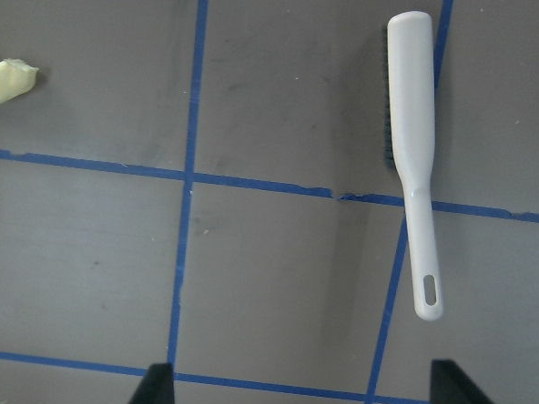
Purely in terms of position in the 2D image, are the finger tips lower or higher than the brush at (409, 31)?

lower

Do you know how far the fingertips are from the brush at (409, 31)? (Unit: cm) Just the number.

32.3

